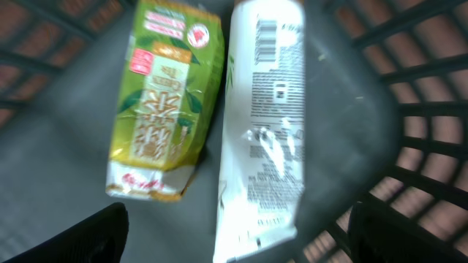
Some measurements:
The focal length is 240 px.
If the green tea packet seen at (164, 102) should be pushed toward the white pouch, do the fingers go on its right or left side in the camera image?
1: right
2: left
2

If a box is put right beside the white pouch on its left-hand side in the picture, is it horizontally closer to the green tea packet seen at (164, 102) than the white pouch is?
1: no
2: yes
2

